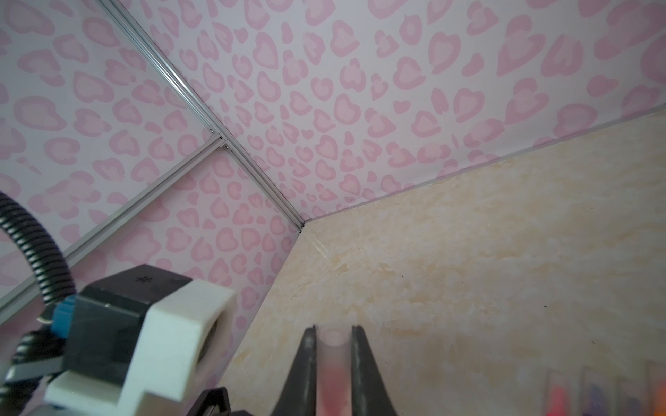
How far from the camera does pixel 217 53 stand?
0.616m

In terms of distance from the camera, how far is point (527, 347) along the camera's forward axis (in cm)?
26.4

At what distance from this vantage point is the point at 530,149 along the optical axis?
479 mm

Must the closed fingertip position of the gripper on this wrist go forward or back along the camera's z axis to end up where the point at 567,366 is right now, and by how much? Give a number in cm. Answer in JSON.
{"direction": "forward", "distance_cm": 14.2}

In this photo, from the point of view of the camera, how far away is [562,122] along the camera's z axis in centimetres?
44.3

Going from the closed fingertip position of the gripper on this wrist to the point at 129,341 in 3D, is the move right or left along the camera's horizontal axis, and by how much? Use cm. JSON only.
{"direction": "left", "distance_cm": 6.6}

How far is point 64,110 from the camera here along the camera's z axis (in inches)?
20.40

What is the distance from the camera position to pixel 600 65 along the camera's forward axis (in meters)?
0.379

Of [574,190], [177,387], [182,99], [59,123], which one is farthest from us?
[182,99]

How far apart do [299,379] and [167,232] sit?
69.1 centimetres

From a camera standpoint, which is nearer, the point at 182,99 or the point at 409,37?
the point at 409,37

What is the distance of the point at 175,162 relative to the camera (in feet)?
2.178

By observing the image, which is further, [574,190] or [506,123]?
[506,123]

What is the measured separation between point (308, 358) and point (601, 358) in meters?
0.324

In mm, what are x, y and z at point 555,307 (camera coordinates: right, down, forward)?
(265, 108, 274)

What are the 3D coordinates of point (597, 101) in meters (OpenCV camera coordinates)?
(0.466, -0.178, 0.408)

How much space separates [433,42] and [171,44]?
68.2 centimetres

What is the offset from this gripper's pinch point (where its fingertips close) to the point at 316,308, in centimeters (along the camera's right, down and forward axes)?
(-3.1, 15.6, 42.3)

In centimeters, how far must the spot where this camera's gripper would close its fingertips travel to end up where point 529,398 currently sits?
28.1

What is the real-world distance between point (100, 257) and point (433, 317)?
26.95 inches

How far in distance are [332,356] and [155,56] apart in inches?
34.81

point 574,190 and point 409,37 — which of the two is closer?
point 574,190

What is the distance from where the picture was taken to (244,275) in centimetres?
74.1

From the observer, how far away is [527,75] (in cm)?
41.9

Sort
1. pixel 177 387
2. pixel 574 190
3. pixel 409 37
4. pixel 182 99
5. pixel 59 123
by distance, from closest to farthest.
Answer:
1. pixel 177 387
2. pixel 574 190
3. pixel 409 37
4. pixel 59 123
5. pixel 182 99

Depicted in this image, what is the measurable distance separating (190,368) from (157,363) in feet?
0.034

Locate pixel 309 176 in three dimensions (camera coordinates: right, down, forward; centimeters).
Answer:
(-7.1, -10.1, 77.1)
